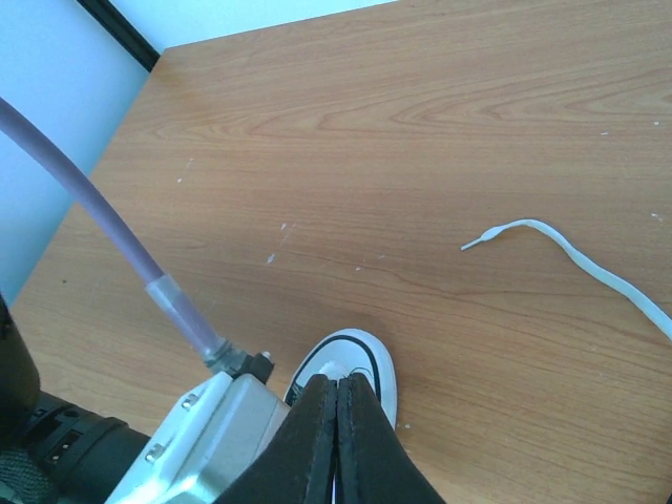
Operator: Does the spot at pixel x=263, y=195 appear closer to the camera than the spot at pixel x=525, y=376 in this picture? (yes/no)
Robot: no
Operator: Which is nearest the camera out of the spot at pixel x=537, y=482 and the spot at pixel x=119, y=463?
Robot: the spot at pixel x=119, y=463
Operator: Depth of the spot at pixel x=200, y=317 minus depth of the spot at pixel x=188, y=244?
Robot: -33.7 centimetres
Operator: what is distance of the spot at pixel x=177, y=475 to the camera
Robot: 11.1 centimetres
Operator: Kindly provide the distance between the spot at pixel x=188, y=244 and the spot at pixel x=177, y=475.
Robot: 41.1 centimetres
